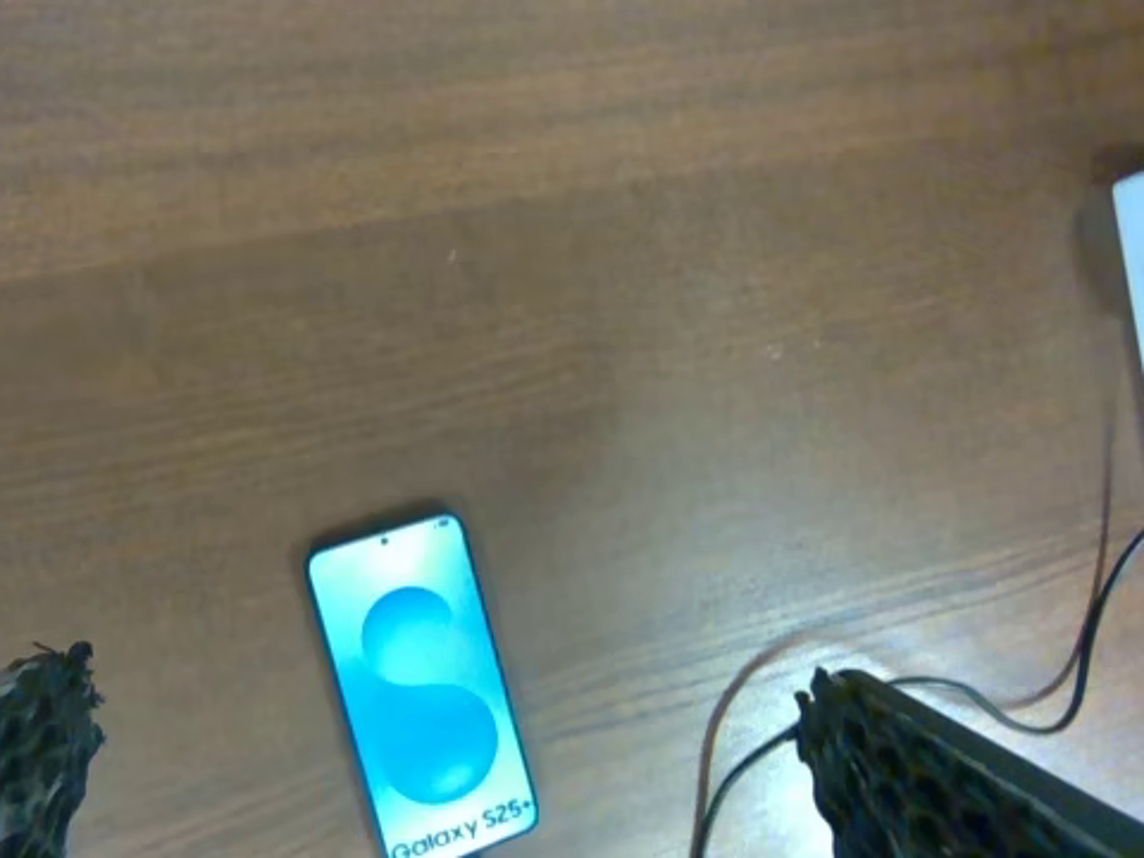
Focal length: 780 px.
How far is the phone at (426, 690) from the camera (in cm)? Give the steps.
Real span ≈ 7.4 cm
Endpoints: (346, 712), (502, 670)
Span in pixels = sqrt((502 - 346)^2 + (712 - 670)^2) = 162 px
Distance = focal length * real span / span in pixels = 780 * 7.4 / 162 = 35.6 cm
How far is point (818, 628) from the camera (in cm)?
41.7
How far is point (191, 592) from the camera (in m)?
0.337
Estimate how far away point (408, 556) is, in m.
0.352
